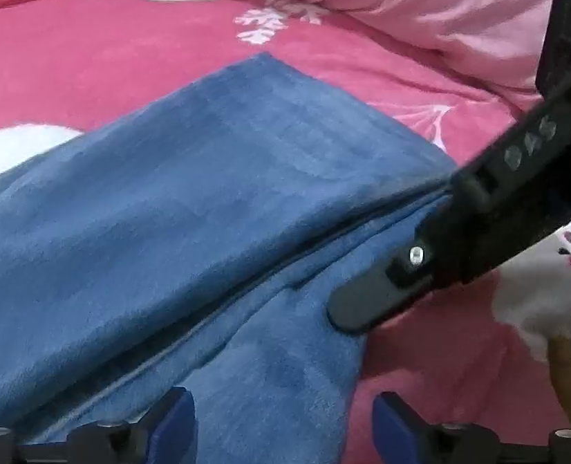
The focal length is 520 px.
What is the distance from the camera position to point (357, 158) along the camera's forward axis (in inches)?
11.97

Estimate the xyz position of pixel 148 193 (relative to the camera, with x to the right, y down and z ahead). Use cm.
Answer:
(-7.0, -2.0, 25.9)

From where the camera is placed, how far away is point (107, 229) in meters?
0.233

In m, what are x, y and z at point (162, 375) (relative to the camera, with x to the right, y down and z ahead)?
(-0.047, 0.054, 0.187)

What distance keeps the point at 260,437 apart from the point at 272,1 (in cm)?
45.1

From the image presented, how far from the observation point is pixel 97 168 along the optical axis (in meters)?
0.258

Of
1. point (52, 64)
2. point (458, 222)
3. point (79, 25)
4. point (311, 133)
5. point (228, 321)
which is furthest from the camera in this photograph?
point (79, 25)

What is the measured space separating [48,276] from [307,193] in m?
0.140

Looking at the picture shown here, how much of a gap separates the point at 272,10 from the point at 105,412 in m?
0.438

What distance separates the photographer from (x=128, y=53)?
1.314 ft

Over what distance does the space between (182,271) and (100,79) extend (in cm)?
21.4

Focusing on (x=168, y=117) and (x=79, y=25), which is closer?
(x=168, y=117)

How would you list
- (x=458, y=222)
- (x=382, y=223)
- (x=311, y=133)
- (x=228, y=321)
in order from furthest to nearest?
(x=311, y=133) → (x=382, y=223) → (x=228, y=321) → (x=458, y=222)

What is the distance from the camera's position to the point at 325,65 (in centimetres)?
40.8

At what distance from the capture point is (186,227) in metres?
0.249

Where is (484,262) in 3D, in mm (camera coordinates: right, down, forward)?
(74, 10, 184)

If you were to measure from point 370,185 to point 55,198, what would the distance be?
16.4 centimetres

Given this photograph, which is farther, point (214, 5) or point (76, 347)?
point (214, 5)

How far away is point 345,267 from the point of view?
0.777ft

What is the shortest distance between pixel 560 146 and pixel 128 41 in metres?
0.378

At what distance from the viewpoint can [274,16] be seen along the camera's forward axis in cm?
48.3

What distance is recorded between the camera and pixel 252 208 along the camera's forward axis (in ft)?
0.890

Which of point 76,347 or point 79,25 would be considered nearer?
point 76,347
